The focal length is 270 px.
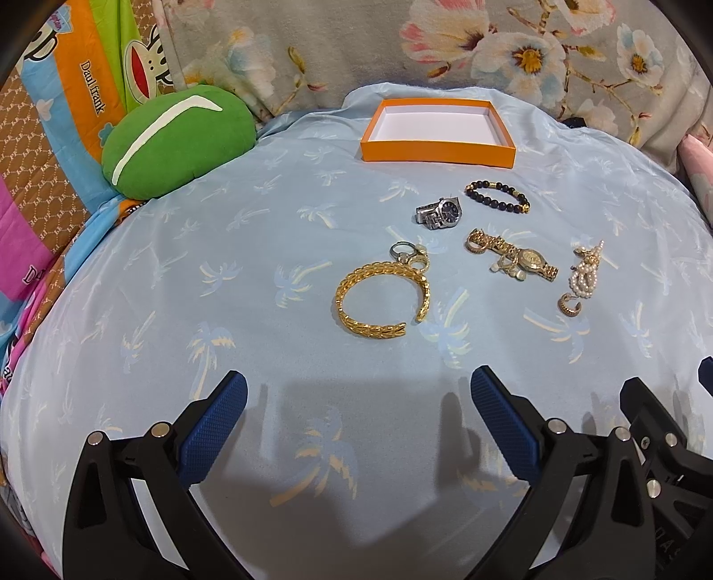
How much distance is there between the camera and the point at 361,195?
0.270 m

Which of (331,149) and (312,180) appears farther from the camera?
(331,149)

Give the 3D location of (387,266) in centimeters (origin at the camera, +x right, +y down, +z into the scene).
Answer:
(2.1, -1.6, 18.6)

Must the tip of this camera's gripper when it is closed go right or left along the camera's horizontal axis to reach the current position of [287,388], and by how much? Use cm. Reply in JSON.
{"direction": "left", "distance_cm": 3.7}

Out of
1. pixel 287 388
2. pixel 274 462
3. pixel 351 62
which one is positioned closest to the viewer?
pixel 274 462

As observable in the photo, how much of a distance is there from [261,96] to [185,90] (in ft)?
0.669

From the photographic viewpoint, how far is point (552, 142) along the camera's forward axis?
0.324 metres

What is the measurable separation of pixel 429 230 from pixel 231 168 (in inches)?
14.44

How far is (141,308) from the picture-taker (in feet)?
0.637

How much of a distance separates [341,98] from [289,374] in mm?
566

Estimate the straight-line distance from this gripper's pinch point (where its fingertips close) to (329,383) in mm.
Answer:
20

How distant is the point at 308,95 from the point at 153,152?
34.7 centimetres

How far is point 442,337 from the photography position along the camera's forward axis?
0.147 m

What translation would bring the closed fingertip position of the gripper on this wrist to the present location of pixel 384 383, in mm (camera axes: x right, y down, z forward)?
(14, 13, 3)

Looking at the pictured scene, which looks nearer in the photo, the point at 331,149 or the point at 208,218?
the point at 208,218

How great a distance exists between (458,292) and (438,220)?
0.075m

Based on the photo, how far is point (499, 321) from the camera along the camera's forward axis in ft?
0.487

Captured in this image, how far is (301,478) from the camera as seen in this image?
103mm

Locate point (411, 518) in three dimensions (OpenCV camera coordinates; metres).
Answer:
(0.023, 0.097, 0.085)

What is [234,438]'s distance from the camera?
0.386 ft

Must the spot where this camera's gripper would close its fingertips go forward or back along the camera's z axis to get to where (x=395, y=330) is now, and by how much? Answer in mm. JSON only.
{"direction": "forward", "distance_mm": 18}

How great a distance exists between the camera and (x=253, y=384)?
0.140 m

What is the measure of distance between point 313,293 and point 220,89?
0.625 m

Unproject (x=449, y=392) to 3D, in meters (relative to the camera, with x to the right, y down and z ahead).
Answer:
(0.046, 0.051, 0.125)

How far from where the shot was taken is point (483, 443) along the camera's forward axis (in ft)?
0.339

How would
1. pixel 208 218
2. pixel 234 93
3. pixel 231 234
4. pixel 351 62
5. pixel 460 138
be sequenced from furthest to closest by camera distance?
1. pixel 234 93
2. pixel 351 62
3. pixel 460 138
4. pixel 208 218
5. pixel 231 234
